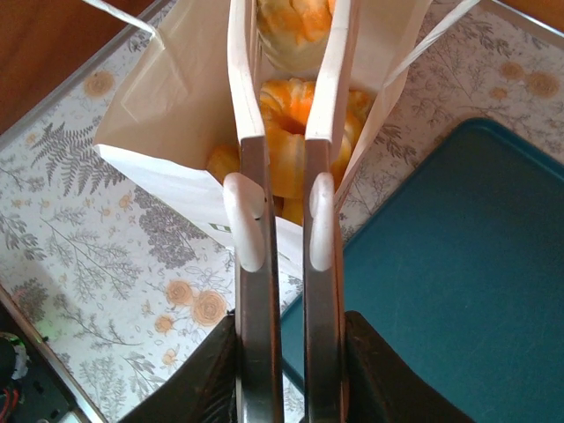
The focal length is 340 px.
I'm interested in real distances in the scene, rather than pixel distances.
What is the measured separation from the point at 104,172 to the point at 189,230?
148mm

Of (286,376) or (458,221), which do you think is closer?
(286,376)

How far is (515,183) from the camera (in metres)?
0.39

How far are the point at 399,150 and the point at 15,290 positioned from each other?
1.659ft

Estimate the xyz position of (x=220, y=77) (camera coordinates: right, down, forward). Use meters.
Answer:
(-0.044, -0.097, 0.240)

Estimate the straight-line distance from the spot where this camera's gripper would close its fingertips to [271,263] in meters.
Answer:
0.02

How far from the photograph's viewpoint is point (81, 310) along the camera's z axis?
40.5 centimetres

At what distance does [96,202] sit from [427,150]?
0.43 metres

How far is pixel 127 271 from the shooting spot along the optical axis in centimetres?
41.3

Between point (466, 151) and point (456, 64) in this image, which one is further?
point (456, 64)

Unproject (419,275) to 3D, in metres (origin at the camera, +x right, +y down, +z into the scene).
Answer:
(0.148, 0.066, 0.373)

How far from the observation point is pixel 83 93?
0.49m

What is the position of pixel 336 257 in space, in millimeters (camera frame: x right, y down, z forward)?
(13, 11, 86)

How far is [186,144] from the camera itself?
9.25 inches

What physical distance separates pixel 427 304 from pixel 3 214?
542mm

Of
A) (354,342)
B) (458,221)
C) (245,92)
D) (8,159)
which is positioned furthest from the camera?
(8,159)

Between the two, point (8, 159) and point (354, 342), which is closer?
point (354, 342)

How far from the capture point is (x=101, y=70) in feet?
1.65

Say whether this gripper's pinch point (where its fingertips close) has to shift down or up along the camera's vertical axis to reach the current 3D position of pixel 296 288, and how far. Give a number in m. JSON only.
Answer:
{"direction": "down", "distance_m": 0.051}

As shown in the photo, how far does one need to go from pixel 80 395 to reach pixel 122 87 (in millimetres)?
371

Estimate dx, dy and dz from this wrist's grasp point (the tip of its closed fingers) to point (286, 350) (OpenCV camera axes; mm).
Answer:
(2, 113, 271)

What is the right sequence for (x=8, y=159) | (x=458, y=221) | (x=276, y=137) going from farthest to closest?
(x=8, y=159), (x=458, y=221), (x=276, y=137)

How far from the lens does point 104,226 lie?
433 mm

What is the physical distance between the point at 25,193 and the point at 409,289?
0.50 meters

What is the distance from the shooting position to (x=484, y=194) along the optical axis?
15.41 inches

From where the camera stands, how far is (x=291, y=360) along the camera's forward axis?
36.4 cm

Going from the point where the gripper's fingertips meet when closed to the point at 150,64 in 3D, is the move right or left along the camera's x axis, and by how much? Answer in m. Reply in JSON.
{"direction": "left", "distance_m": 0.069}
